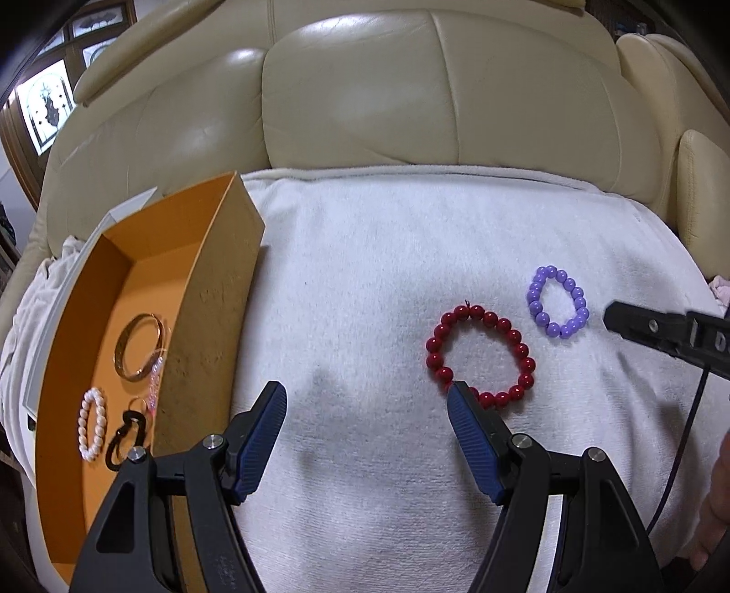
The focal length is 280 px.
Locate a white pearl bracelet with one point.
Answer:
(93, 423)

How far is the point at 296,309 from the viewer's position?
0.600ft

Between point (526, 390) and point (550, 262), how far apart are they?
115 mm

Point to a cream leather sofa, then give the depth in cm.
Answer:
[365, 91], 25.1 cm

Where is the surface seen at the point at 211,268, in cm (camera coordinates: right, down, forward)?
(-8.9, -2.6, 14.5)

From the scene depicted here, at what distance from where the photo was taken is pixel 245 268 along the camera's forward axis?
0.186 metres

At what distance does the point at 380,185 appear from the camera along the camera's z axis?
10.67 inches

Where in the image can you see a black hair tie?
(125, 440)

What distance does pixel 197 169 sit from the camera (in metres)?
0.310

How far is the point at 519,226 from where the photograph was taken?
0.213 metres

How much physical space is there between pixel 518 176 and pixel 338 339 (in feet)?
0.947

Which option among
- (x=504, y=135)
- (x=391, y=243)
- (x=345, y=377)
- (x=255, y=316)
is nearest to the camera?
(x=345, y=377)

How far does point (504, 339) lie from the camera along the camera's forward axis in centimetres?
15.3

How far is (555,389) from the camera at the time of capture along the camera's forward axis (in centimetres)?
13.1

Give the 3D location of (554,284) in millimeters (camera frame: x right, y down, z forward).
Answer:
(141, -21, 173)

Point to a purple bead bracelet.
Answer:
[557,302]

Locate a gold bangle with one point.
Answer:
(139, 346)

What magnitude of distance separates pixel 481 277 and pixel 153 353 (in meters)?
0.248

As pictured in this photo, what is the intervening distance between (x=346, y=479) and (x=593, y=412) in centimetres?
14.8

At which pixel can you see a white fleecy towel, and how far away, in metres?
[388, 255], 0.202 metres

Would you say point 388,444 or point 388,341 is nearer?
point 388,444

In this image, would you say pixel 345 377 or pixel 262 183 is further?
pixel 262 183

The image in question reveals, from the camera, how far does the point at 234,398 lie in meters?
0.153
